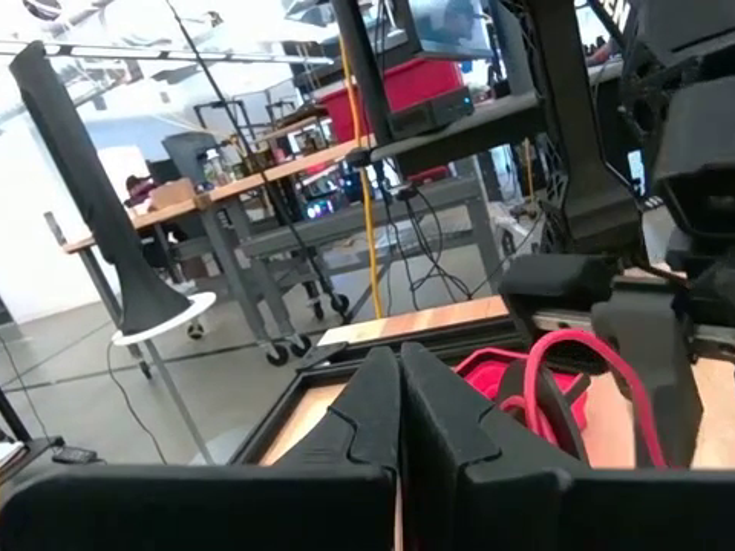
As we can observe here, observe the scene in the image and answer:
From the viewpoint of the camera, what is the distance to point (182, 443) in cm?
221.2

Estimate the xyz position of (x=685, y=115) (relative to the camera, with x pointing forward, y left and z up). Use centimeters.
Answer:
(15.2, -9.6, 4.8)

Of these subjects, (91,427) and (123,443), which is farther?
(91,427)

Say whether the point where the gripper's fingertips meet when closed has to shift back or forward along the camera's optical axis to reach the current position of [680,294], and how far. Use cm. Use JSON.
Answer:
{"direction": "forward", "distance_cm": 6.7}

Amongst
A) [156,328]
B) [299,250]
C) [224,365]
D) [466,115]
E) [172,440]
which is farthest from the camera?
[224,365]

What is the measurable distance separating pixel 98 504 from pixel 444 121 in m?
0.882

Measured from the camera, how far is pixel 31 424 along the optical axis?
2904 mm

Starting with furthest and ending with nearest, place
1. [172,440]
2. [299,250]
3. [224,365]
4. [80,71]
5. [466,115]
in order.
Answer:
[80,71], [224,365], [299,250], [172,440], [466,115]

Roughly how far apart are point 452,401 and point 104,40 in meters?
5.519

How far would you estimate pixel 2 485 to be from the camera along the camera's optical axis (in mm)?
2162

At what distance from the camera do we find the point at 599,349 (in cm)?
18.6

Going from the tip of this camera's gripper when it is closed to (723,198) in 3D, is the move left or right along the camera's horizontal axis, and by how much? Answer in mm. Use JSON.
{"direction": "right", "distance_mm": 100}

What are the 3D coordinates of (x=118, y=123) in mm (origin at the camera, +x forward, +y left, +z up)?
(4816, 2460, 1504)

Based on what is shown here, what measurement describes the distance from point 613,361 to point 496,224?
6.831 feet

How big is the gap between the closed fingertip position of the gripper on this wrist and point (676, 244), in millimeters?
131

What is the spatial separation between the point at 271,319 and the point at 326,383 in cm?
227.3

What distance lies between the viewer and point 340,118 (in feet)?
6.719

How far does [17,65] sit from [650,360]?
6.358 ft

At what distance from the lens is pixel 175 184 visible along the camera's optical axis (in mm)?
2456

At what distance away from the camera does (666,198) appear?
0.160 meters

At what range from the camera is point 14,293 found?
490.1cm

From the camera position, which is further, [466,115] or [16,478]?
[16,478]

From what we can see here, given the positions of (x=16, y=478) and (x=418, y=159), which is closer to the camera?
(x=418, y=159)

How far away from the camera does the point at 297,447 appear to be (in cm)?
6.2

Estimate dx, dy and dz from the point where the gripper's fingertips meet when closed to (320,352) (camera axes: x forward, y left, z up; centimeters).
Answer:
(57.6, 7.2, -8.7)

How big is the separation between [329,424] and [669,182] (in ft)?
0.449

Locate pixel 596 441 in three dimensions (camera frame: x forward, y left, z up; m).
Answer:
(0.392, -0.180, -0.131)
